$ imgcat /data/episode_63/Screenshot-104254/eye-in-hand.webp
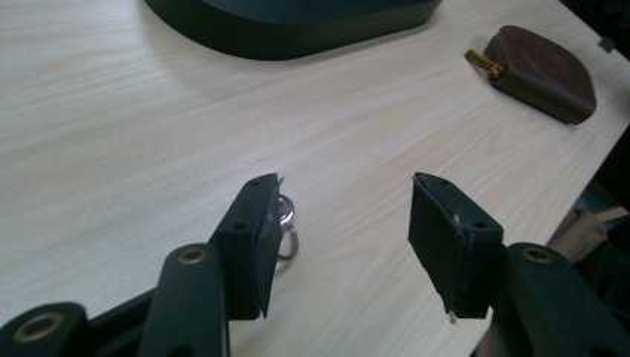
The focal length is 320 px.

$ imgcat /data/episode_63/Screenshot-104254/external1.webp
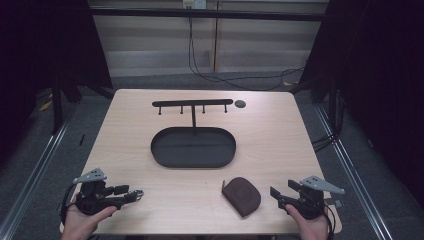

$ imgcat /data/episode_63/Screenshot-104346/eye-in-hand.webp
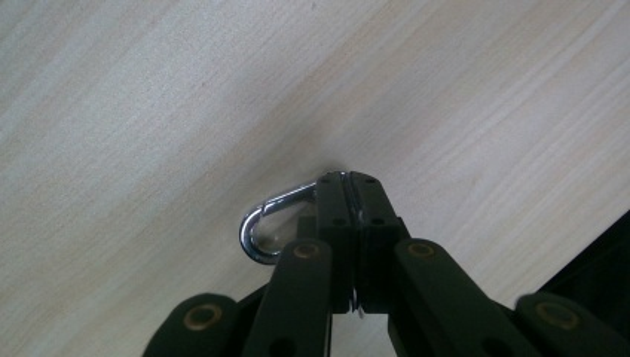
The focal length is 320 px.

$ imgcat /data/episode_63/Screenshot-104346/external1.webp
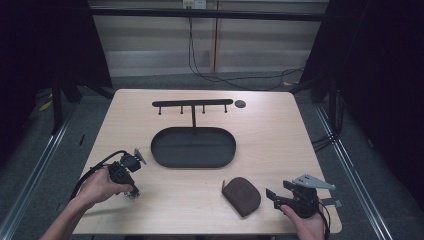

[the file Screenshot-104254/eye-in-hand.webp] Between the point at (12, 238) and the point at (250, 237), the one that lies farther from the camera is the point at (12, 238).
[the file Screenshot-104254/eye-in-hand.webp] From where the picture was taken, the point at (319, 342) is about 143mm away.
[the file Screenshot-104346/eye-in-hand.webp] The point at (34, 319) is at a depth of 117mm.
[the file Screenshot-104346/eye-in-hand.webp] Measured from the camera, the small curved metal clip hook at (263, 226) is 123mm away.
